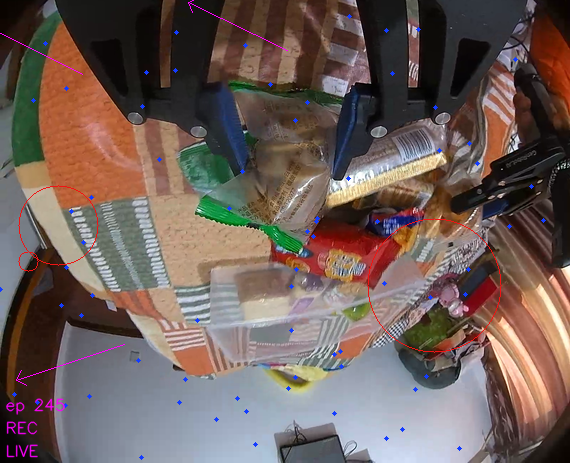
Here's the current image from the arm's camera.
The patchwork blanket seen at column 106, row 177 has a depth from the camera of 5 inches.
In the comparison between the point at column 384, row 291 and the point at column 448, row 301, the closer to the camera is the point at column 384, row 291.
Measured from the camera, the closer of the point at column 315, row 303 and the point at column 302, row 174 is the point at column 302, row 174.
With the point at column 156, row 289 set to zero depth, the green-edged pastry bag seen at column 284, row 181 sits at -5 inches.
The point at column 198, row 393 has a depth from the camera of 44 inches.
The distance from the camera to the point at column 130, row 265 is 7 inches.
